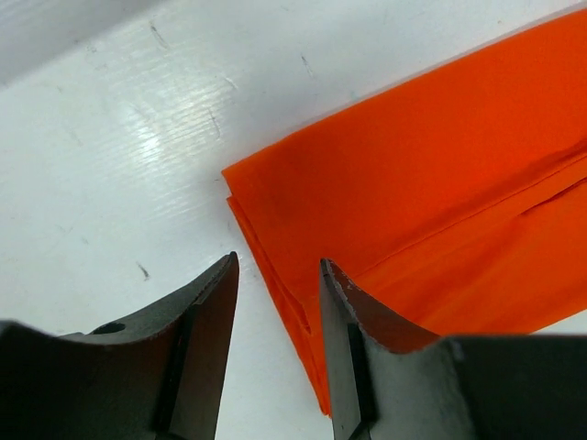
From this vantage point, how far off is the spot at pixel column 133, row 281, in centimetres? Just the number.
23.4
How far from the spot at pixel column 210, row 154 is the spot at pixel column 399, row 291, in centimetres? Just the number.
16.0
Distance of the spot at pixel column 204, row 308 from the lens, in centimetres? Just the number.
9.4
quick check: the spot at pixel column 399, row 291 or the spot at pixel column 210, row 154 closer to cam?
spot at pixel column 210, row 154
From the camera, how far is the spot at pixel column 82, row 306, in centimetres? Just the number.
23.3
